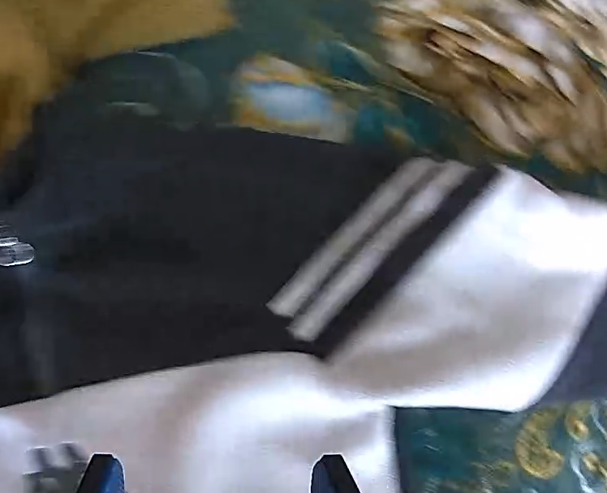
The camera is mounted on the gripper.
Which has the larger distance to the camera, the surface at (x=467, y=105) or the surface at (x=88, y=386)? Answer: surface at (x=467, y=105)
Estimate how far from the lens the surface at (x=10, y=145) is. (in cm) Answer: 28.3
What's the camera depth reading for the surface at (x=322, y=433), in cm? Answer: 26.5
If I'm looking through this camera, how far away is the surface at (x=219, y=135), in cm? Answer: 31.6
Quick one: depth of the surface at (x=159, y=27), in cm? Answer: 32.3
